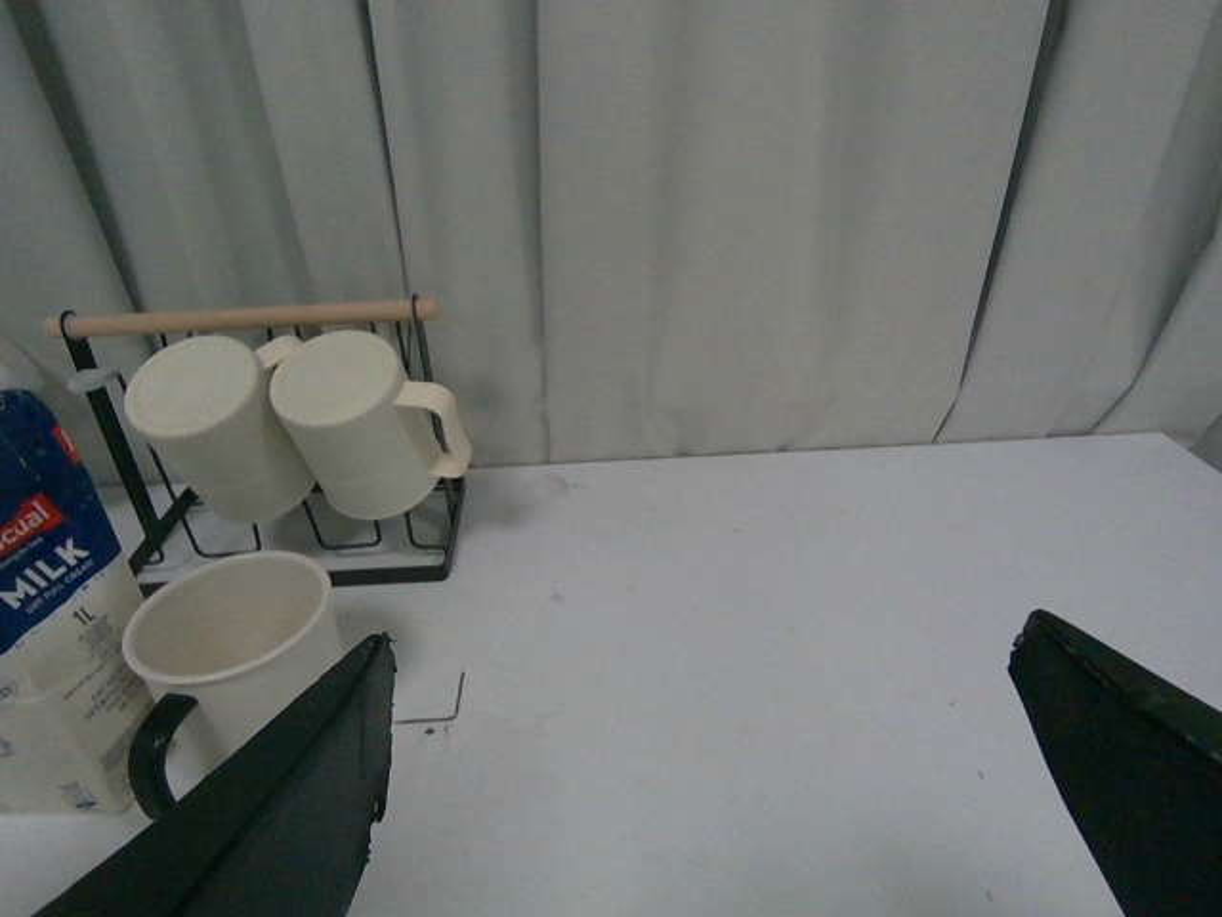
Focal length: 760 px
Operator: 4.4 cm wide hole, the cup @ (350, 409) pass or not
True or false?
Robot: false
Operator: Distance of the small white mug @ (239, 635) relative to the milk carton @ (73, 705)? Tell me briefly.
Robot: Close to 8.7 cm.
